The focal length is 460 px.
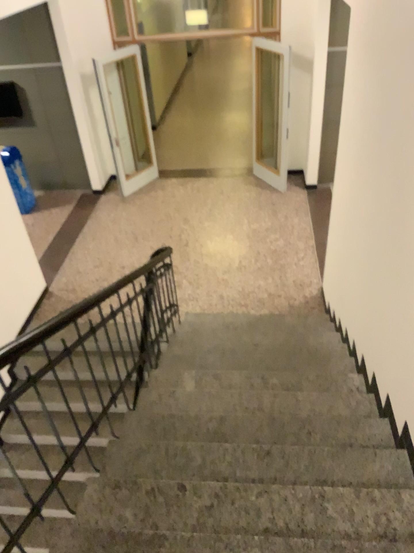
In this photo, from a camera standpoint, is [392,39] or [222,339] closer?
[392,39]

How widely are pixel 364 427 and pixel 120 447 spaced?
1393 millimetres

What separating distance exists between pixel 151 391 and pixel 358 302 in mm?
1617

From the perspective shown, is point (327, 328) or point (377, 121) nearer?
point (377, 121)

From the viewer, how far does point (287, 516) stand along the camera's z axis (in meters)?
2.00

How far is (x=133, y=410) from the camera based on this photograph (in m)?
2.97

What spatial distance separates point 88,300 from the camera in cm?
230

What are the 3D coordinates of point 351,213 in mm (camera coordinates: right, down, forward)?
(1124, -438, 3557)

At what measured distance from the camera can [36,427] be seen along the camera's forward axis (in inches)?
76.5

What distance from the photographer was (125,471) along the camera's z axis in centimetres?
231

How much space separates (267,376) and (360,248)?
1.16 metres

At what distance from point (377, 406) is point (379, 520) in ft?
3.07

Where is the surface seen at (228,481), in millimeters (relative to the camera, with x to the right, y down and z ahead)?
(109, 1019, 2225)

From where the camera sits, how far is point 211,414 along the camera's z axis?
9.47 feet

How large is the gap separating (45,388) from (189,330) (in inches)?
110

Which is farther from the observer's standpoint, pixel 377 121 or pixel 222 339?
pixel 222 339

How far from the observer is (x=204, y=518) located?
2016 millimetres

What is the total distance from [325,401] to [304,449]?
2.05 ft

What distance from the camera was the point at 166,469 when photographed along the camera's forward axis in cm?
234

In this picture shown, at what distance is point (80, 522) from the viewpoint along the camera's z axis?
1.89 metres

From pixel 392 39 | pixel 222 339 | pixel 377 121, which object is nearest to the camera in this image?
pixel 392 39

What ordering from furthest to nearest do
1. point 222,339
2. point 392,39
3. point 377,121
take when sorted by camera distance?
point 222,339 > point 377,121 > point 392,39

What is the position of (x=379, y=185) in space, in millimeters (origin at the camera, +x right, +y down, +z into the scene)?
(1049, -512, 2781)
